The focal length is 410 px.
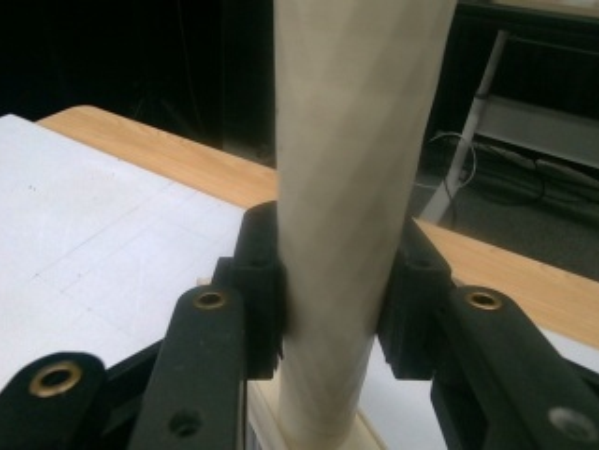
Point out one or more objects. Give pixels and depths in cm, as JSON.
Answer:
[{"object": "cream brush handle", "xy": [347, 188], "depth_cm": 6.4}]

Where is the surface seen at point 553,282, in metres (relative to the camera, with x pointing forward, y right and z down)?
(0.348, 0.215, 0.048)

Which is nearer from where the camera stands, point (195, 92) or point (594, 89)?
point (594, 89)

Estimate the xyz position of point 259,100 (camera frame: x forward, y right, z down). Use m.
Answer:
(1.590, -0.158, -0.488)

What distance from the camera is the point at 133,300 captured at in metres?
0.288

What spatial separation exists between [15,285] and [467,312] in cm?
32.6

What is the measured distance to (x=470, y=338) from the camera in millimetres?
63

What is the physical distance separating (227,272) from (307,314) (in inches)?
0.72

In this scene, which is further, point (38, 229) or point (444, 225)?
point (444, 225)

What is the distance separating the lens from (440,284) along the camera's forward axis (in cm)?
7.7

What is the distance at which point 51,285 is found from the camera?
29.3 cm

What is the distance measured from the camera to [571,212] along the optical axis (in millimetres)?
1590

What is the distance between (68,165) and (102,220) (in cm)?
10.9

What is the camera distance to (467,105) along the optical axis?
1497 mm

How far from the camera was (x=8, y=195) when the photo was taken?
14.68 inches

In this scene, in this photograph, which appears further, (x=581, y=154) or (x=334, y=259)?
(x=581, y=154)

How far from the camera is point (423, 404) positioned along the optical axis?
9.49 inches

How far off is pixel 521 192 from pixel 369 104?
1850 millimetres
